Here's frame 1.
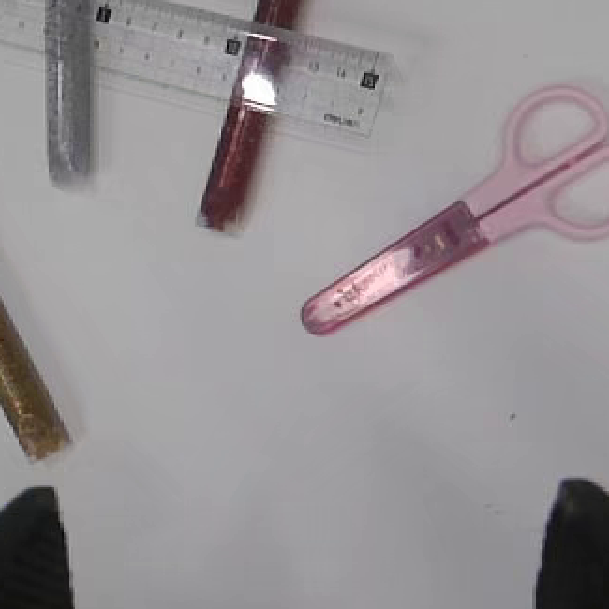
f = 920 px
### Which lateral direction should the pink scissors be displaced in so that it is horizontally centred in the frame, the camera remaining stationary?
Left.

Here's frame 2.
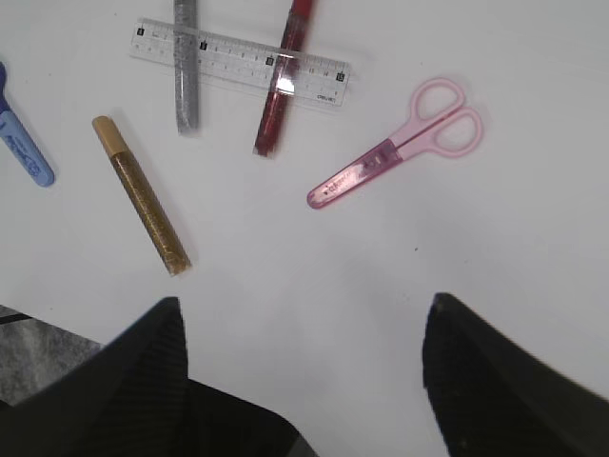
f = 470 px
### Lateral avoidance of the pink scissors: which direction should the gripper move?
Left.

